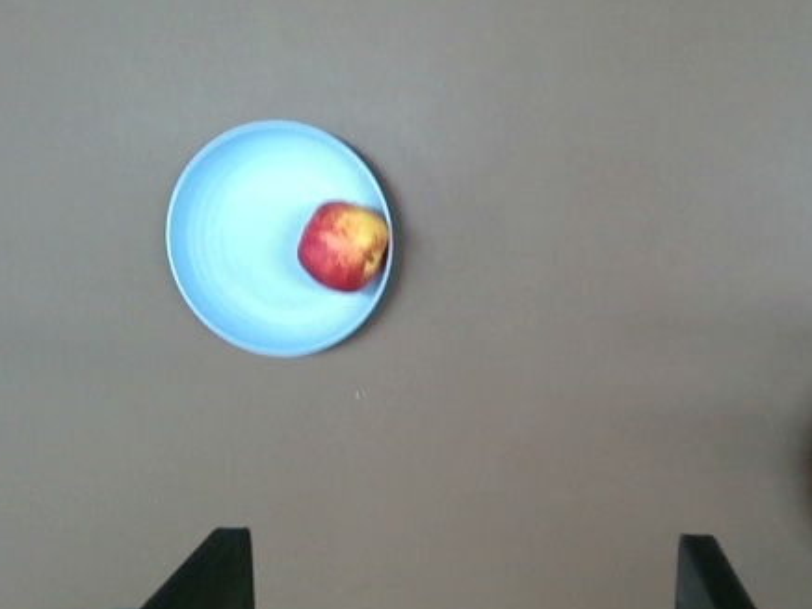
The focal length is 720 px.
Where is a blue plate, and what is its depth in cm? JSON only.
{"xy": [251, 188], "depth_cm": 63.0}
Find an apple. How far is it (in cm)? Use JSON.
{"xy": [346, 238], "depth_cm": 57.1}
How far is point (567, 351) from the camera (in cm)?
63.7
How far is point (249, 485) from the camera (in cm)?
66.9
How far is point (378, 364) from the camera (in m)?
0.65
